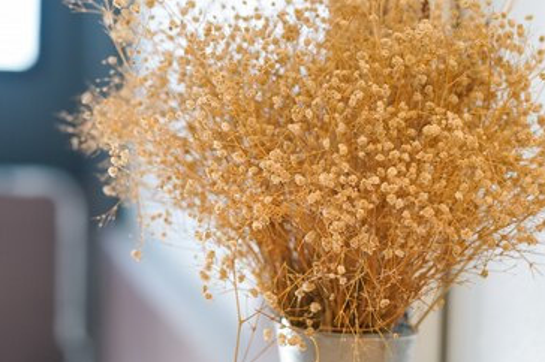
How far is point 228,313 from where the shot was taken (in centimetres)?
221

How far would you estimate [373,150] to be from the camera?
3.37 feet

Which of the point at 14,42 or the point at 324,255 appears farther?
the point at 14,42

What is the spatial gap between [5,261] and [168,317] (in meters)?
1.15

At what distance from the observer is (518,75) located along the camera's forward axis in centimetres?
104

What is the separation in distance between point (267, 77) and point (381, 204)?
0.48 feet

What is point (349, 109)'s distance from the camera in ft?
3.28

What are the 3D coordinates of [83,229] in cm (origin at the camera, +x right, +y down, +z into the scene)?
(-59, 15, 389)

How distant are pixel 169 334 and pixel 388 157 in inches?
69.2

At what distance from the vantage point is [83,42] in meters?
4.06

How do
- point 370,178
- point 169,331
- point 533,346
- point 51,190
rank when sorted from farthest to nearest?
1. point 51,190
2. point 169,331
3. point 533,346
4. point 370,178

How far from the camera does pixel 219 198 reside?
1.10 metres

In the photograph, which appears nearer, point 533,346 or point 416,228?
point 416,228

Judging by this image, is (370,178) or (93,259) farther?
(93,259)

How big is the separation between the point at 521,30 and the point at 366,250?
0.23 meters

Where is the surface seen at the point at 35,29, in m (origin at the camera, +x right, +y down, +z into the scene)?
(-0.77, -0.49, 4.04)

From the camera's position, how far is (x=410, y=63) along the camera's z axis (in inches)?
40.3

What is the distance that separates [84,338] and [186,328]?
4.83 feet

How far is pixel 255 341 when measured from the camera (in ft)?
6.13

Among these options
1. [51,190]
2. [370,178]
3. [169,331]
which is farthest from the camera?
[51,190]

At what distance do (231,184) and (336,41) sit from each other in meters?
0.15

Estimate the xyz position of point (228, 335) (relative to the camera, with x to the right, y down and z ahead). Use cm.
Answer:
(-8, 27, 217)

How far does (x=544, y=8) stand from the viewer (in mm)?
1273
